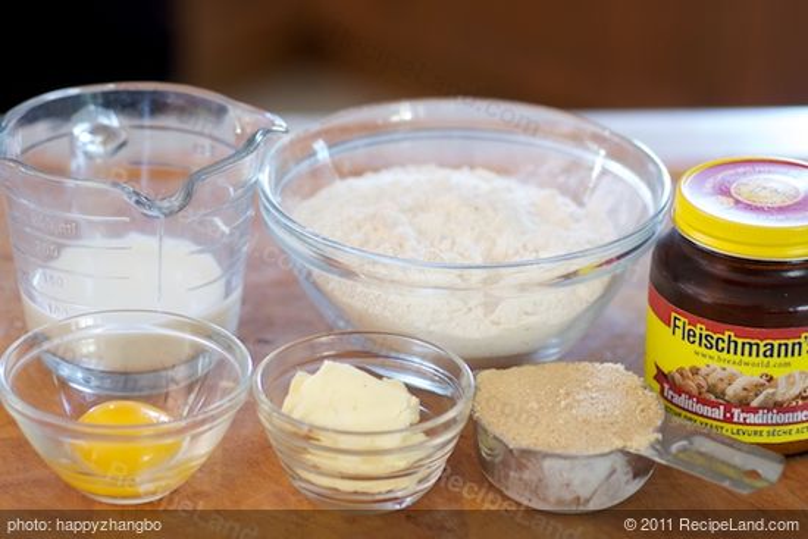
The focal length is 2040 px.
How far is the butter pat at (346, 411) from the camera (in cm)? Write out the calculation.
Edges: (281, 411), (420, 411)
Physical size ≈ 4.6 cm
Size in the image = 420 − 281 = 139 px
Distance from the camera = focal length × physical size ÷ size in the image = 2040 × 4.6 ÷ 139 = 67.5 cm
